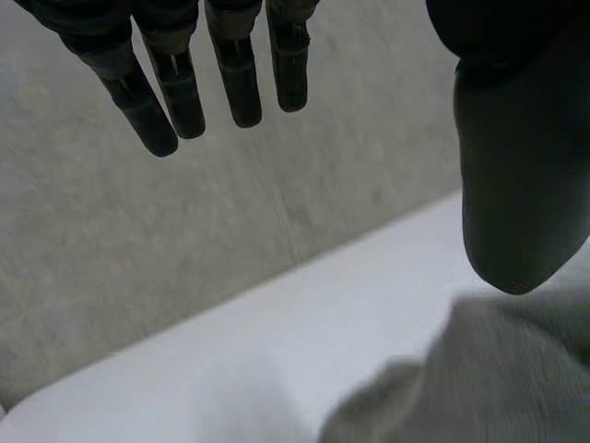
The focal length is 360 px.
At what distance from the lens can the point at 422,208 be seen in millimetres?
827

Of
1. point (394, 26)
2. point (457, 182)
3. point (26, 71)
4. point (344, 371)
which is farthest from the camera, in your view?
point (457, 182)

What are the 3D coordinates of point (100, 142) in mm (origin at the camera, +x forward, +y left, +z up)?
(587, 320, 134)

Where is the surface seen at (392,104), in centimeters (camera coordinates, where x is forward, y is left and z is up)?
(75.9, -20.3, 25.2)

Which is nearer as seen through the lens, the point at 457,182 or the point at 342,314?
the point at 342,314

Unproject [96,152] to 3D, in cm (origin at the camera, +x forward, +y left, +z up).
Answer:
(58.8, 32.7, 11.8)

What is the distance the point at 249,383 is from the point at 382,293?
0.24 metres

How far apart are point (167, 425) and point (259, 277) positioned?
0.33 metres

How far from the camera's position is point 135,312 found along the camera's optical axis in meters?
0.65

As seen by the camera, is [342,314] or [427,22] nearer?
[342,314]

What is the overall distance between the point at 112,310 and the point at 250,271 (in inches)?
10.06

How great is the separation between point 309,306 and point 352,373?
0.18 metres

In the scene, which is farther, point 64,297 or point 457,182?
point 457,182

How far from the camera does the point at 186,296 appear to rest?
0.68m

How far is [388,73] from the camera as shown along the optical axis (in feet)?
2.44

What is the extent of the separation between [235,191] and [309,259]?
209 mm

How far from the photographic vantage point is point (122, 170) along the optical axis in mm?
606

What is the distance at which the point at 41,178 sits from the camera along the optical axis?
1.864 feet

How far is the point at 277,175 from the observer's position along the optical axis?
0.70 m

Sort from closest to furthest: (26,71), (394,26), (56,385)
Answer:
(26,71) → (56,385) → (394,26)

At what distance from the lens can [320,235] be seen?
2.473 ft

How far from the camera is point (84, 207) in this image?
596 millimetres

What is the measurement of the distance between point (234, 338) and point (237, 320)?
0.157 feet
